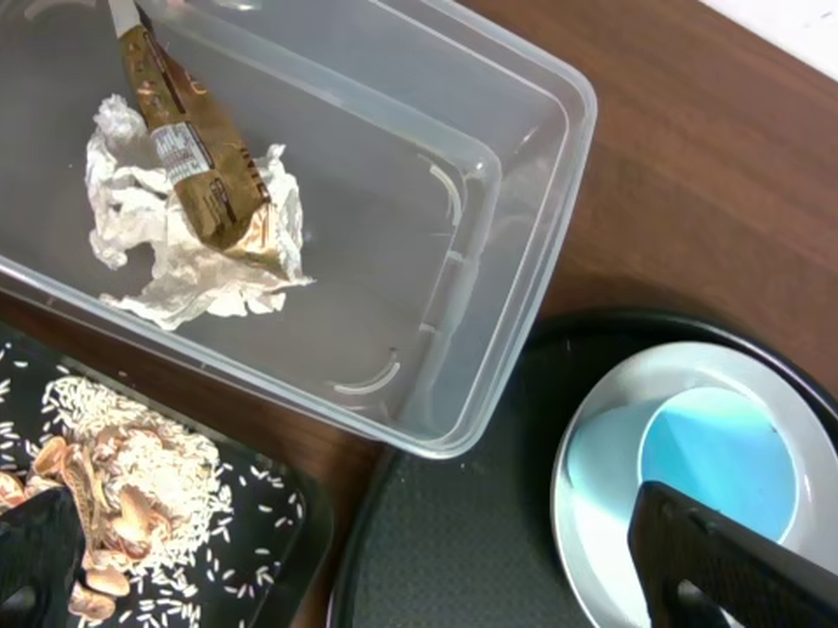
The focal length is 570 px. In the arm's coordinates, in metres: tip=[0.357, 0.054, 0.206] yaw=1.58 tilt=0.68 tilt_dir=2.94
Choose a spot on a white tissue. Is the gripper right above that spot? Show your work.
White tissue: pixel (206, 281)
Going straight down, the gripper lands at: (290, 460)
Gap right in the picture ~ -0.044 m
Gap up in the picture ~ 0.082 m
Picture right, in the arm's axes = (cos(yaw), sin(yaw)) = (cos(1.58), sin(1.58)) = (-0.009, 1.000)
Picture up, in the arm's axes = (-sin(yaw), cos(yaw)) = (-1.000, -0.009)
Move = gap right * picture right + gap up * picture up = -0.044 * (-0.009, 1.000) + 0.082 * (-1.000, -0.009) = (-0.082, -0.045) m
Goal = tip + move = (0.357, 0.054) + (-0.082, -0.045) = (0.275, 0.009) m
Length of the move = sqrt((-0.082)**2 + (-0.045)**2) = 0.094 m
Lined up (within 0.02 m)? 0.094 >= 0.02, so no
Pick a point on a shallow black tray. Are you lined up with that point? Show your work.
Shallow black tray: pixel (451, 566)
Going straight down, the gripper lands at: (290, 460)
Gap right in the picture ~ 0.087 m
Gap up in the picture ~ -0.057 m
Picture right, in the arm's axes = (cos(yaw), sin(yaw)) = (cos(1.58), sin(1.58)) = (-0.009, 1.000)
Picture up, in the arm's axes = (-sin(yaw), cos(yaw)) = (-1.000, -0.009)
Move = gap right * picture right + gap up * picture up = 0.087 * (-0.009, 1.000) + (-0.057) * (-1.000, -0.009) = (0.056, 0.088) m
Goal = tip + move = (0.357, 0.054) + (0.056, 0.088) = (0.413, 0.142) m
Length of the move = sqrt(0.056**2 + 0.088**2) = 0.104 m
Lined up (within 0.02 m)? 0.104 >= 0.02, so no
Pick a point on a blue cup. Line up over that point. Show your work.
Blue cup: pixel (695, 438)
Going straight down, the gripper lands at: (290, 460)
Gap right in the picture ~ 0.200 m
Gap up in the picture ~ 0.012 m
Picture right, in the arm's axes = (cos(yaw), sin(yaw)) = (cos(1.58), sin(1.58)) = (-0.009, 1.000)
Picture up, in the arm's axes = (-sin(yaw), cos(yaw)) = (-1.000, -0.009)
Move = gap right * picture right + gap up * picture up = 0.200 * (-0.009, 1.000) + 0.012 * (-1.000, -0.009) = (-0.014, 0.200) m
Goal = tip + move = (0.357, 0.054) + (-0.014, 0.200) = (0.343, 0.254) m
Length of the move = sqrt((-0.014)**2 + 0.200**2) = 0.200 m
Lined up to begin with (within 0.02 m)? 0.200 >= 0.02, so no
